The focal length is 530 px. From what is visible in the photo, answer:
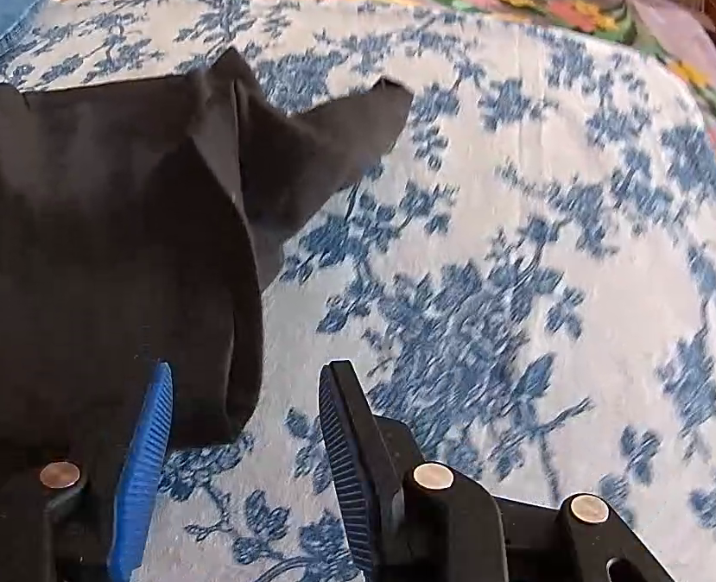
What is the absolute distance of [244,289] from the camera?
0.16m

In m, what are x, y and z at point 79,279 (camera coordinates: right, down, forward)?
(-0.098, -0.003, 0.173)

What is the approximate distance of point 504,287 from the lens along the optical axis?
19.0 centimetres

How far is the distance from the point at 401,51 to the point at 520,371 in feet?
0.67

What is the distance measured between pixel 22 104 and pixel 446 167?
0.22m

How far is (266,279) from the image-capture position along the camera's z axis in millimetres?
185

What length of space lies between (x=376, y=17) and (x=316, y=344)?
0.780 ft

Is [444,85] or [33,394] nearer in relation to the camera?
[33,394]

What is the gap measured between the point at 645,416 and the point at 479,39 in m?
0.24

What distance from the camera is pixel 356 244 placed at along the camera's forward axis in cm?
19.9

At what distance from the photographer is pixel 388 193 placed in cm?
21.6

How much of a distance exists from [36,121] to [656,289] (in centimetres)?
29.7

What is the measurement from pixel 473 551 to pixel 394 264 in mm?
135

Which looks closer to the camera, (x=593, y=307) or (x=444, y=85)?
(x=593, y=307)

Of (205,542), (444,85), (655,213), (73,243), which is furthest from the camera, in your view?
(444,85)

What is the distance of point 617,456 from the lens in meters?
0.15

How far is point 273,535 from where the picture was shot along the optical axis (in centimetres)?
13.7

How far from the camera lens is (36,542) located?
0.187 ft

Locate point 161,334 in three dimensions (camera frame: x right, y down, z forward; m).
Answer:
(-0.061, 0.014, 0.160)

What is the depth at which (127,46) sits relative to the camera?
29.3cm

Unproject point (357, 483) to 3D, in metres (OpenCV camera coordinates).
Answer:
(0.001, 0.032, 0.086)

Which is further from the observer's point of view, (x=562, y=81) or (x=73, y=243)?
(x=562, y=81)

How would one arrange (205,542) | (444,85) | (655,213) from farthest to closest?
(444,85)
(655,213)
(205,542)
